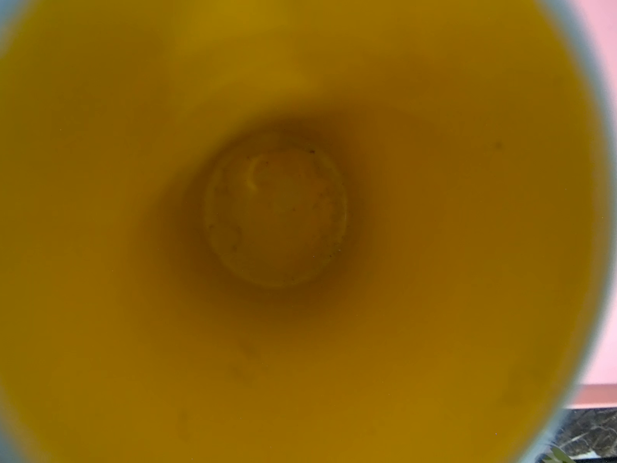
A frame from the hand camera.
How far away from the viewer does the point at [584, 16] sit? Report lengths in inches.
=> About 6.2 in.
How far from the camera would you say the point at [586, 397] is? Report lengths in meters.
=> About 0.193 m.
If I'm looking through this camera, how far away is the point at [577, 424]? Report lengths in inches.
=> About 8.2 in.
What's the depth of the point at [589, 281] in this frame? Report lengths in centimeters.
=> About 4.8 cm.
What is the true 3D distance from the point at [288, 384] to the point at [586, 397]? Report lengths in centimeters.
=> About 24.6 cm.
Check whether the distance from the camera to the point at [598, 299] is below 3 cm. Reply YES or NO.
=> NO.
